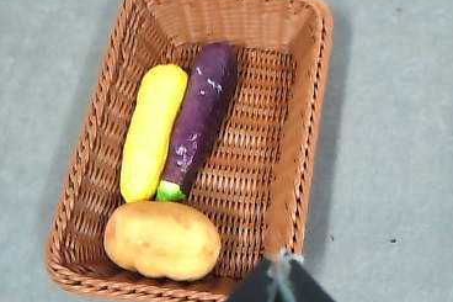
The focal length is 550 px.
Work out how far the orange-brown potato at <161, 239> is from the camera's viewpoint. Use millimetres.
The orange-brown potato at <161, 239> sits about 422 mm away.
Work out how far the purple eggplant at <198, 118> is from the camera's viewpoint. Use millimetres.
The purple eggplant at <198, 118> sits about 481 mm away.
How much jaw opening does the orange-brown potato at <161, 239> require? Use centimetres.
Looks like 5.9 cm.
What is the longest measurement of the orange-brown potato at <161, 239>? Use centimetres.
Maybe 9.2 cm.
